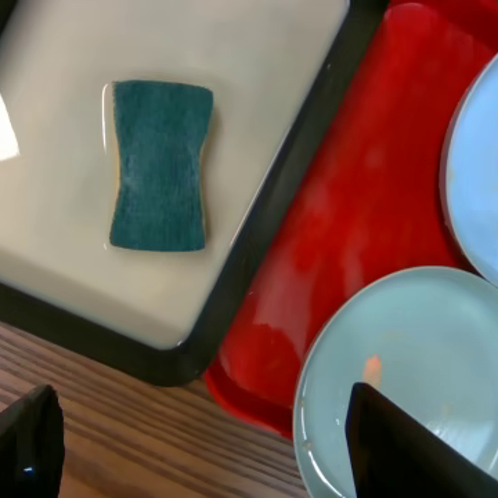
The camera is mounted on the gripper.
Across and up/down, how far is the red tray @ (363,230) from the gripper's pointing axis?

right by 4.0 inches and down by 1.8 inches

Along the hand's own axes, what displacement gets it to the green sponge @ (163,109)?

left by 0.8 inches, up by 1.4 inches and forward by 6.8 inches

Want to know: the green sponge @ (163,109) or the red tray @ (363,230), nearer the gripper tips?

green sponge

